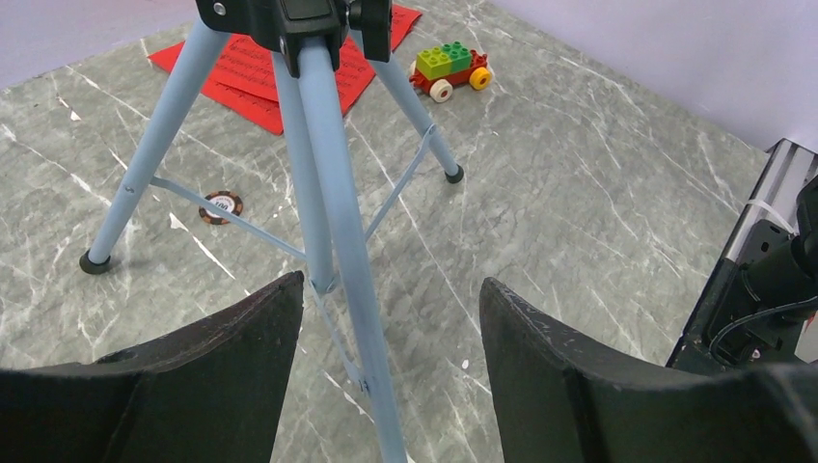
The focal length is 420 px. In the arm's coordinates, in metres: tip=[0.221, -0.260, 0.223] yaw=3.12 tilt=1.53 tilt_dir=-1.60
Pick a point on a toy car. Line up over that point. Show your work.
Toy car: pixel (449, 65)
Where the gripper would land: (379, 345)
Offset right in the image ≈ 0.073 m
Offset up in the image ≈ 0.398 m
Image right, in the arm's axes = (cos(yaw), sin(yaw)) = (cos(3.12), sin(3.12)) = (-1.000, 0.022)
Image up, in the arm's axes = (-sin(yaw), cos(yaw)) = (-0.022, -1.000)
Move = offset right * image right + offset up * image up = 0.073 * (-1.000, 0.022) + 0.398 * (-0.022, -1.000) = (-0.082, -0.396) m
New position = tip + move = (0.221, -0.260) + (-0.082, -0.396) = (0.139, -0.656) m
Length of the move = sqrt((-0.082)^2 + (-0.396)^2) = 0.404 m
Lined up before the move (within 0.02 m)? 0.404 >= 0.02, so no
